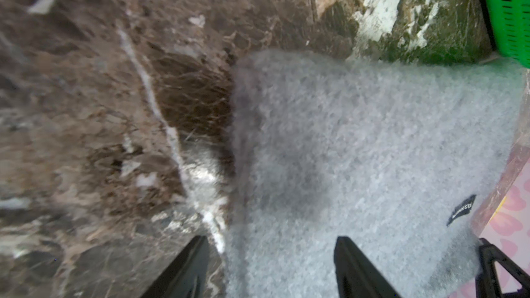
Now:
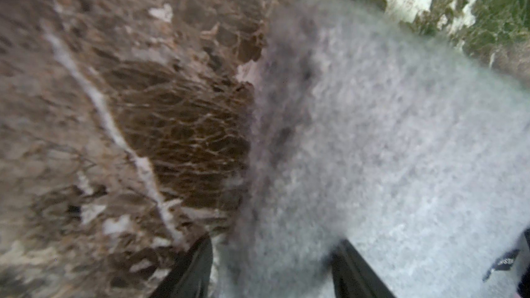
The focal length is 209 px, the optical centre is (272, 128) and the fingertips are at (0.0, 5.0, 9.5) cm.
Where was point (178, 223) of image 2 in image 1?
[191, 184]
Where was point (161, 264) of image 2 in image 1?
[175, 217]
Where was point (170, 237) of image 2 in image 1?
[184, 194]
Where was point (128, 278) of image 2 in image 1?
[149, 225]
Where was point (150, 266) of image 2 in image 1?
[166, 218]
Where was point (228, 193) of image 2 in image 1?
[230, 162]
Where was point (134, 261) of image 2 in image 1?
[155, 212]
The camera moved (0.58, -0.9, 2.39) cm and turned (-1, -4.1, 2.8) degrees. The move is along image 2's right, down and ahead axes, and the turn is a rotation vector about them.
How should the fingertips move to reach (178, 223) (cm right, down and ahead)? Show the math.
Same point in image 1: (191, 184)
Lens distortion: small
Corrected for the turn = (191, 184) rotated by (1, 4.1, -2.8) degrees = (211, 182)
Shift in y = 182 - 223 = -41 px
Pixels from centre = 182 - 128 = 54 px
Depth = (focal length · move down - pixels from centre · move ahead) / shift = (209 · (-0.9) - 54 · 2.39) / (-41) = (-188.1 - 129.06) / (-41) = -317.16 / (-41) = 7.7 cm
Right of the camera ≈ -3.5 cm
Down from the camera ≈ 3.3 cm
Offset = (right, down, depth) - fingertips = (-3.5, 3.3, 7.7) - (0.0, 5.0, 9.5) = (-3.5, -1.7, -1.8) cm
Between the fingers? no
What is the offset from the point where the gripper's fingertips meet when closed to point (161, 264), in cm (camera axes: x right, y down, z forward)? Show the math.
Same point in image 1: (175, 217)
Lens distortion: small
Corrected for the turn = (175, 217) rotated by (1, 4.1, -2.8) degrees = (197, 214)
Shift in y = 214 - 264 = -50 px
Pixels from centre = 214 - 128 = 86 px
Depth = (focal length · move down - pixels from centre · move ahead) / shift = (209 · (-0.9) - 86 · 2.39) / (-50) = (-188.1 - 205.54) / (-50) = -393.64 / (-50) = 7.9 cm
Right of the camera ≈ -4.2 cm
Down from the camera ≈ 4.8 cm
Offset = (right, down, depth) - fingertips = (-4.2, 4.8, 7.9) - (0.0, 5.0, 9.5) = (-4.2, -0.2, -1.6) cm
Between the fingers? maybe
